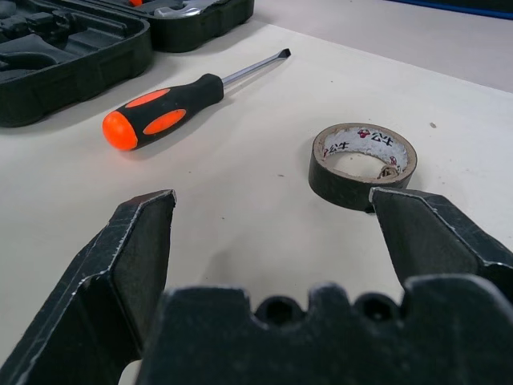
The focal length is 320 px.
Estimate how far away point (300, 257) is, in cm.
12.8
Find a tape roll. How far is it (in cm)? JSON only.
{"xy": [342, 188], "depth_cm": 14.6}
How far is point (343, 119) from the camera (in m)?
0.202
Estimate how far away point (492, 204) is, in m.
0.148
